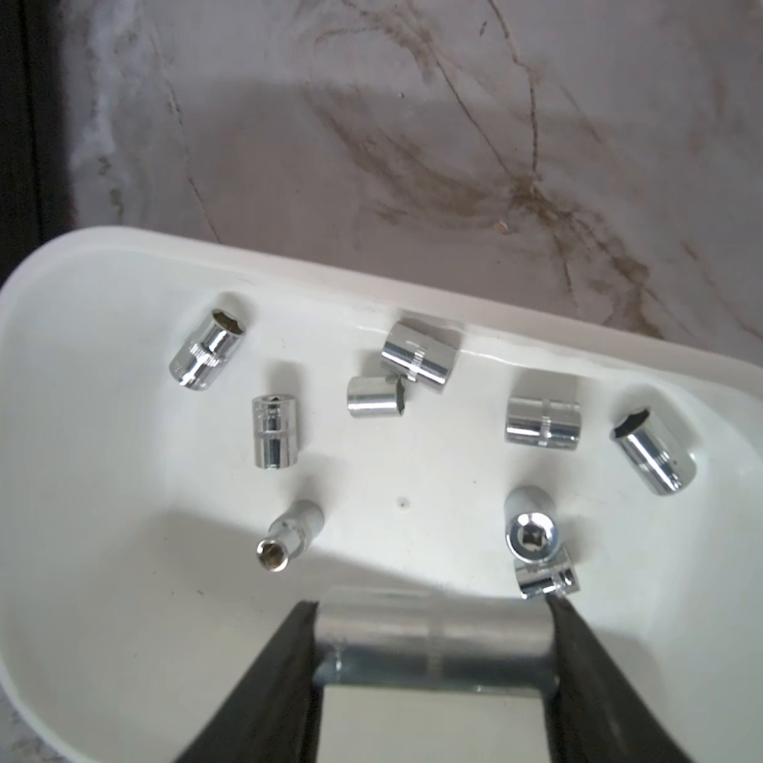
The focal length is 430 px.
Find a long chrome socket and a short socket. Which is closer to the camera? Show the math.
Long chrome socket: pixel (662, 462), depth ~ 14.6 cm
Short socket: pixel (199, 358), depth ~ 16.8 cm
Compare the depths: 14.6 < 16.8
Closer to the camera: long chrome socket
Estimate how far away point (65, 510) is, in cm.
15.3
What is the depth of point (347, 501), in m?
0.183
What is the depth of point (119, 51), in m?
0.174
